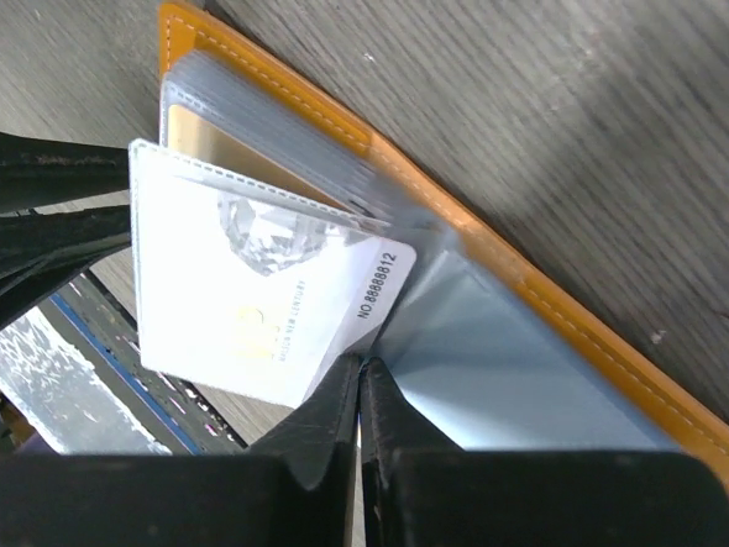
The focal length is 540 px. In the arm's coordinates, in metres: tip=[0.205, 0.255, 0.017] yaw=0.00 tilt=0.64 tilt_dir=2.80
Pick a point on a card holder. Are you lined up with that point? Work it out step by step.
Card holder: pixel (194, 31)
Where the gripper would land, going straight down: (376, 348)
Error right in the image ≈ -0.044 m
Error up in the image ≈ 0.081 m
Image right, in the arm's axes = (cos(yaw), sin(yaw)) = (cos(0.00), sin(0.00)) = (1.000, 0.000)
Image up, in the arm's axes = (-sin(yaw), cos(yaw)) = (0.000, 1.000)
Move = error right × image right + error up × image up = -0.044 × (1.000, 0.000) + 0.081 × (0.000, 1.000) = (-0.044, 0.081) m
Goal = tip + move = (0.205, 0.255) + (-0.044, 0.081) = (0.161, 0.336) m
Length of the move = √((-0.044)² + 0.081²) = 0.092 m
Lined up (within 0.02 m)? 0.092 ≥ 0.02, so no
